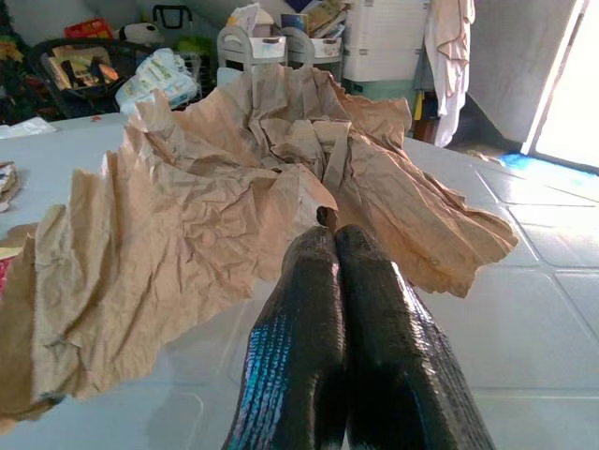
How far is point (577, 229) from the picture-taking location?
0.356 metres

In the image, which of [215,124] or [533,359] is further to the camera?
[533,359]

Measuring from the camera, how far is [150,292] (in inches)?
5.25

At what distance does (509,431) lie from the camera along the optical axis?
0.583 feet

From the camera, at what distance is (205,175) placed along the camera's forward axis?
149 millimetres

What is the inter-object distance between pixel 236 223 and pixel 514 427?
0.538 feet

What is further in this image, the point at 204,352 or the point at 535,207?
the point at 535,207

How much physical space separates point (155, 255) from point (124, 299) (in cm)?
1.8

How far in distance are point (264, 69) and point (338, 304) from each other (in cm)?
13.4

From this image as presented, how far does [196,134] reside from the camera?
16.2 centimetres

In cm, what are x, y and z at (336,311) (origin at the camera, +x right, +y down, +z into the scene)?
(0.6, 1.5, 6.3)

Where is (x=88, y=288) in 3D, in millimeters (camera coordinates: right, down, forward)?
(-75, 25, 135)

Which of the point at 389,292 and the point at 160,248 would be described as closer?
the point at 389,292

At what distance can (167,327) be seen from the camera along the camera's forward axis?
5.04 inches

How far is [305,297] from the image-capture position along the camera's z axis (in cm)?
6.3

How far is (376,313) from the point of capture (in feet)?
0.208

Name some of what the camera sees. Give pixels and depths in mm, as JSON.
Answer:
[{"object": "paper", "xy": [235, 187], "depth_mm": 138}]

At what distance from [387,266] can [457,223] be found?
6.4cm
